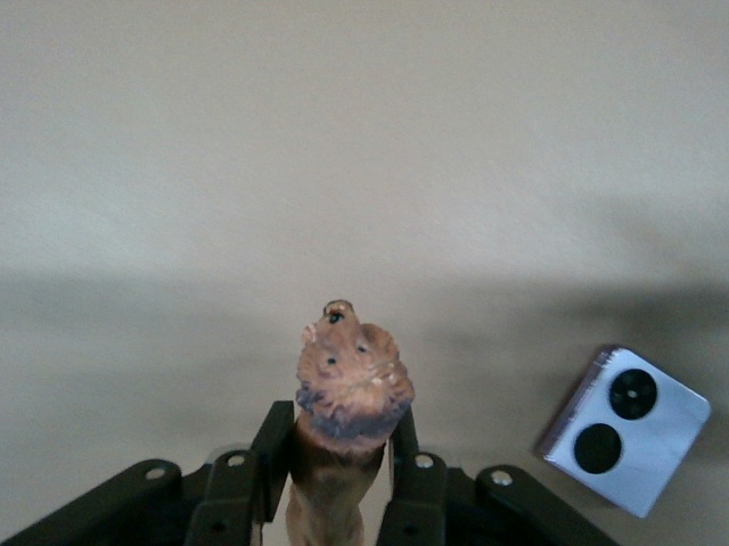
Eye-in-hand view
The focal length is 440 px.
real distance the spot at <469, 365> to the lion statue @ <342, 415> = 182mm
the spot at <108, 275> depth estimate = 263mm
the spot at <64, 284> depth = 262mm
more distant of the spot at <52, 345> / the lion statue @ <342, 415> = the spot at <52, 345>
